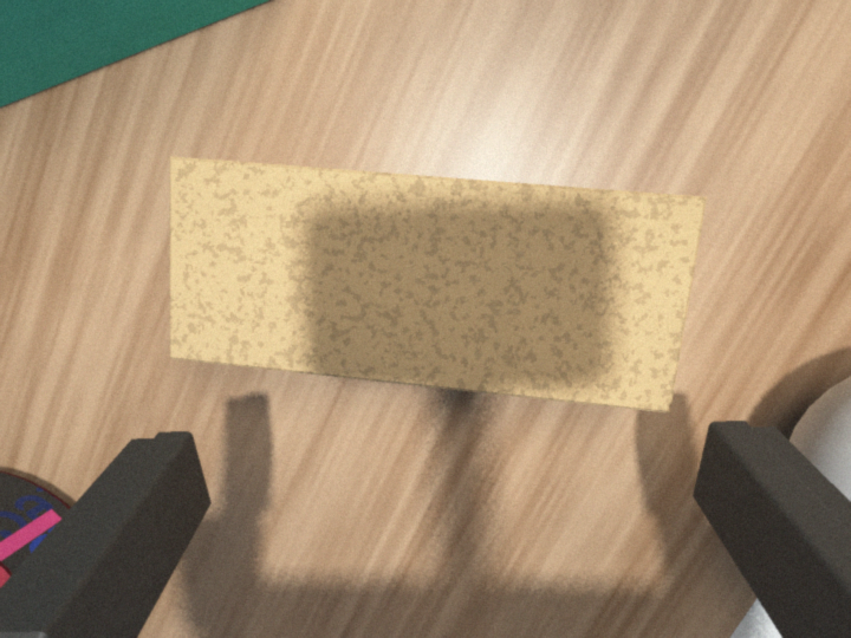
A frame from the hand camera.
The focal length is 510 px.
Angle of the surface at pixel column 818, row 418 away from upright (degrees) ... 14
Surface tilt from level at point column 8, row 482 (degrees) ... 89
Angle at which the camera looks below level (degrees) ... 79
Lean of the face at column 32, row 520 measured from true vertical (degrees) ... 0
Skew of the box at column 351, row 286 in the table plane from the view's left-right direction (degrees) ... 5
